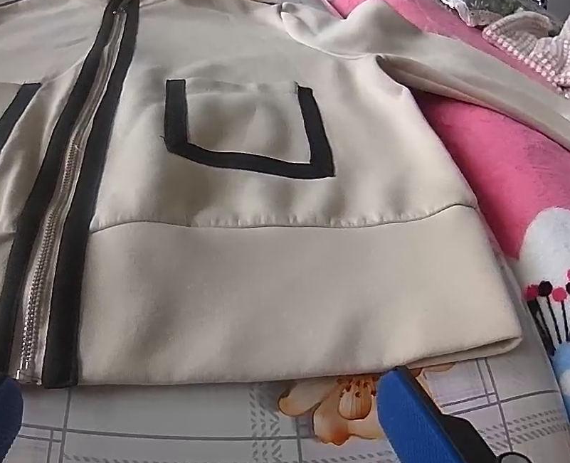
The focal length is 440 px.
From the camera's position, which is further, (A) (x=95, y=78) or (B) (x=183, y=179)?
(A) (x=95, y=78)

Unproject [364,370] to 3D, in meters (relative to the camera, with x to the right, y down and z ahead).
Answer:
(0.040, 0.065, 0.201)

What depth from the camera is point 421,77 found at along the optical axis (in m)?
0.398

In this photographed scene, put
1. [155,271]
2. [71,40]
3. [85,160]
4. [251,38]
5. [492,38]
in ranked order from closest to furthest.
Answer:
1. [155,271]
2. [85,160]
3. [71,40]
4. [251,38]
5. [492,38]

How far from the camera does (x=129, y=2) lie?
17.93 inches

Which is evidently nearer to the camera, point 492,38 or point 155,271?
point 155,271

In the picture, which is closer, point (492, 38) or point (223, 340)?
point (223, 340)

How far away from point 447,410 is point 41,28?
1.653ft

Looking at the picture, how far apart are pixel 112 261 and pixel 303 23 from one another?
1.312 ft

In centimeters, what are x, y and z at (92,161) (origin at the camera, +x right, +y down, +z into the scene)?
(-11.8, -4.5, 25.1)

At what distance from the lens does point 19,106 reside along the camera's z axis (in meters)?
0.274

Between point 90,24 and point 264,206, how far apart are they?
1.088 ft

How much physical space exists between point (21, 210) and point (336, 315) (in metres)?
0.180

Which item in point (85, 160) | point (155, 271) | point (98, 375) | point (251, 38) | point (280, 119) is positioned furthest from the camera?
point (251, 38)

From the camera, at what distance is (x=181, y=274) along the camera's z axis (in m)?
0.216

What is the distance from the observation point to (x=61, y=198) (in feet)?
0.742

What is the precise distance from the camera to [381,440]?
18.7 cm

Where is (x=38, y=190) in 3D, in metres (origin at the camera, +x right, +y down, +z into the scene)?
(-0.141, -0.026, 0.224)

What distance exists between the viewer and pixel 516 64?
0.596 metres

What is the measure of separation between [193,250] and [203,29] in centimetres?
31.4

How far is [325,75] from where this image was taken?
0.385 m

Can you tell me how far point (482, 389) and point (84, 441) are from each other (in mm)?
198

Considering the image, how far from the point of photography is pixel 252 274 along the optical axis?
227 millimetres
